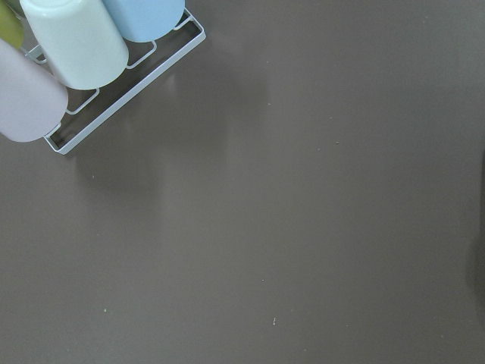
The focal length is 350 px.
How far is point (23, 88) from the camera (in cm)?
30.4
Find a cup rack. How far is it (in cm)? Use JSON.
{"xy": [92, 106], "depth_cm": 42.8}
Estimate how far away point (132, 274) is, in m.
0.397
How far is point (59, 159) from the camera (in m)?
0.423
